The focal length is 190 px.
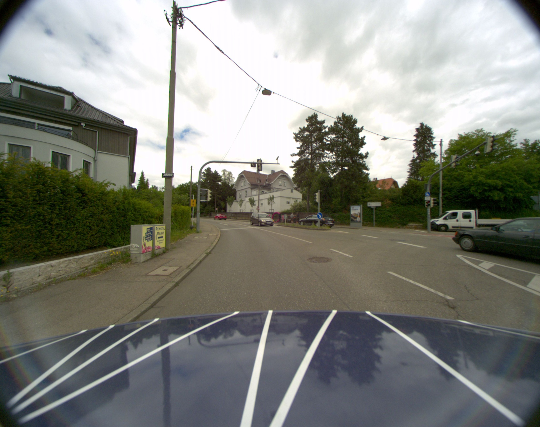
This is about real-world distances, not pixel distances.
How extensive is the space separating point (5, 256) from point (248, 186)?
54.0 metres

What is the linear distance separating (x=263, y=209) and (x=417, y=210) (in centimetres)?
3215

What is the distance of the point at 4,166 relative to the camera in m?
3.75

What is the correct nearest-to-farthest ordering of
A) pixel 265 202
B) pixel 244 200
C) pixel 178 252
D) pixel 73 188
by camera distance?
pixel 73 188 → pixel 178 252 → pixel 265 202 → pixel 244 200

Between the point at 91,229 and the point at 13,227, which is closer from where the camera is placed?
the point at 13,227

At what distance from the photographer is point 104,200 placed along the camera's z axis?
20.1ft

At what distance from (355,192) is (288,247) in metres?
20.0

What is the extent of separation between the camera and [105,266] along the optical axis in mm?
5534

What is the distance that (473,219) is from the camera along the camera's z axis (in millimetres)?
17616

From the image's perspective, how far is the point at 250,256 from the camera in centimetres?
762

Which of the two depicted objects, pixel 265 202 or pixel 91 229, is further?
pixel 265 202

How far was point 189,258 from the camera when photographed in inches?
276

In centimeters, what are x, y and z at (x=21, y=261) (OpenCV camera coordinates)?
(-512, 95, 390)

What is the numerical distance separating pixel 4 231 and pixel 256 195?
47.2 metres

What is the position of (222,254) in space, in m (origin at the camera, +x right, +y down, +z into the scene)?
(-2.10, 1.65, 8.18)

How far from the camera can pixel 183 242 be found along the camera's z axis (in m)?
10.1

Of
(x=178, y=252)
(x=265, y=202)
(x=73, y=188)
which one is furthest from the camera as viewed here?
(x=265, y=202)

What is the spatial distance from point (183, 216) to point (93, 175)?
10.4m

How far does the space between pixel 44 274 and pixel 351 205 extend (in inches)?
1105

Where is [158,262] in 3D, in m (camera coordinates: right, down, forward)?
(-3.72, 1.54, 6.27)

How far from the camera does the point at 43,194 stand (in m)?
4.31

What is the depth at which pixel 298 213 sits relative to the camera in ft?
101

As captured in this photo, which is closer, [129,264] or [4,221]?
[4,221]
